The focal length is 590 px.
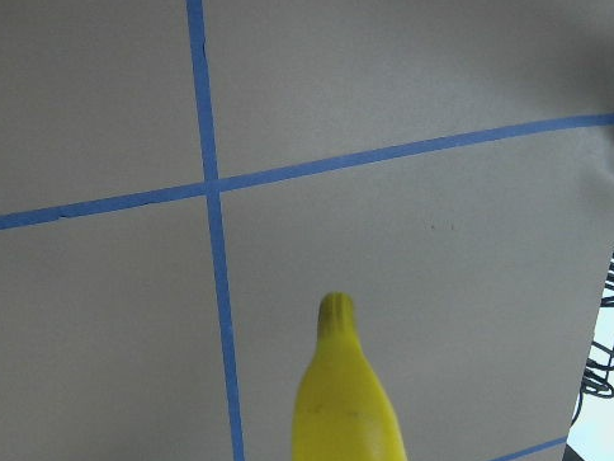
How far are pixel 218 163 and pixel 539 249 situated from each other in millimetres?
328

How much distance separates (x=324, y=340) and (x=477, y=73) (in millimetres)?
330

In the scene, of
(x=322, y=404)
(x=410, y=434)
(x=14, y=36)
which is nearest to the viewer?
(x=322, y=404)

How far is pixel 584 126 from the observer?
0.522 meters

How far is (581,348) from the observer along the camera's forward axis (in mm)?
658

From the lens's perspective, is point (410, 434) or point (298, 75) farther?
point (410, 434)

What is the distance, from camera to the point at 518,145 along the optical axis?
1.656 ft

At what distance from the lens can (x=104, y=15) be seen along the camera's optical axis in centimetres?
34.3

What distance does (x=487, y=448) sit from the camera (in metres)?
0.674

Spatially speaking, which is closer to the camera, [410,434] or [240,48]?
[240,48]

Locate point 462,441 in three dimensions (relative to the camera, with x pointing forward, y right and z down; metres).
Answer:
(0.650, 0.167, 0.227)

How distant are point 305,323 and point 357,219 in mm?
100

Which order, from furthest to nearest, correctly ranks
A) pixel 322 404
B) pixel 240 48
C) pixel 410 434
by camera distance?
pixel 410 434 → pixel 240 48 → pixel 322 404

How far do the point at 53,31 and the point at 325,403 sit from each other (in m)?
0.279

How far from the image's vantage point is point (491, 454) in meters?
0.680

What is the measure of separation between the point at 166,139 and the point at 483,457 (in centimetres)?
51.9

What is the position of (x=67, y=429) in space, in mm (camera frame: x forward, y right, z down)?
(455, -188, 157)

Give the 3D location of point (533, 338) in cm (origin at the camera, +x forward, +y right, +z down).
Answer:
(62.0, 23.1, 11.0)

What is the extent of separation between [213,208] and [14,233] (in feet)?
0.440

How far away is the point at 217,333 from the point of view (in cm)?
47.0

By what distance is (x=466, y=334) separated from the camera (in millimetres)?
580

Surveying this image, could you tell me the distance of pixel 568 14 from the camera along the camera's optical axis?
1.535 ft

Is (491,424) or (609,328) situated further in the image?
(609,328)
